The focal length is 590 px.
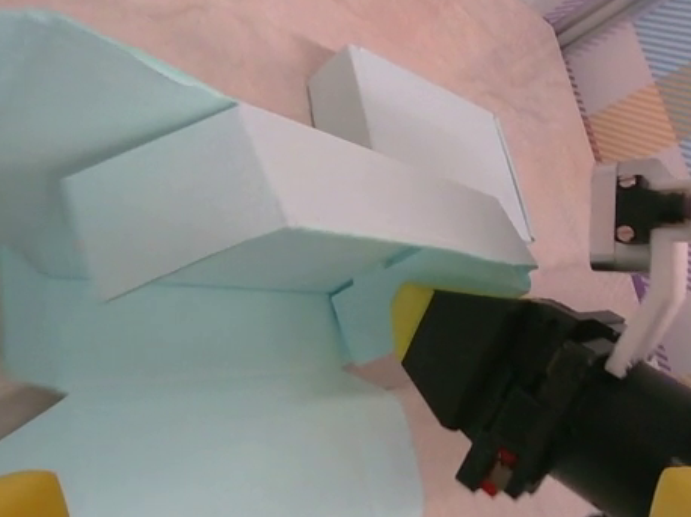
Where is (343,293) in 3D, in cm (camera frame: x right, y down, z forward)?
(-0.1, 1.8, 30.2)

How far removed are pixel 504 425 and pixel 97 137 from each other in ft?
0.504

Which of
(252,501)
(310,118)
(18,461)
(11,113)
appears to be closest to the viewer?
(11,113)

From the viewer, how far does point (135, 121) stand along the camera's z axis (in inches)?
5.53

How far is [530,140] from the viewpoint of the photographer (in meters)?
0.576

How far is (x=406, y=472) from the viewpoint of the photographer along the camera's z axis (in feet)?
0.994

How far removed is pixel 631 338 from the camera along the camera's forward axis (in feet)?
0.669

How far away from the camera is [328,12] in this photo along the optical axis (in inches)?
16.05

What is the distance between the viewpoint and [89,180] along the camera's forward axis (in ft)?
0.470

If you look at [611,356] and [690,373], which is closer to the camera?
[611,356]

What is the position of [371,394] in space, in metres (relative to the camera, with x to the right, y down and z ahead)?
(0.014, 0.071, 0.307)

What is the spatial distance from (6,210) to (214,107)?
70mm

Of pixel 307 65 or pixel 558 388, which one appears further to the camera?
pixel 307 65

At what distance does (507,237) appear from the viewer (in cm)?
23.5

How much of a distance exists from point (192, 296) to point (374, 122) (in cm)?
14.0

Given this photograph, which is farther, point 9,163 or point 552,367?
point 552,367

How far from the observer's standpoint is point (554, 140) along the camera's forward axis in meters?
0.623

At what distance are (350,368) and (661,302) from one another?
0.502 ft

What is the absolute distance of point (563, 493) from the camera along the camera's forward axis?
1.310 ft

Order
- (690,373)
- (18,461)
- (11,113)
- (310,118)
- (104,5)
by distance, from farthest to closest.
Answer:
(690,373), (310,118), (104,5), (18,461), (11,113)

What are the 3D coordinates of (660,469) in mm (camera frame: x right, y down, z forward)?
(102, 68, 186)

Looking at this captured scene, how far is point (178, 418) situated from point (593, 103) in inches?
28.76

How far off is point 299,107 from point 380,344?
0.150 meters
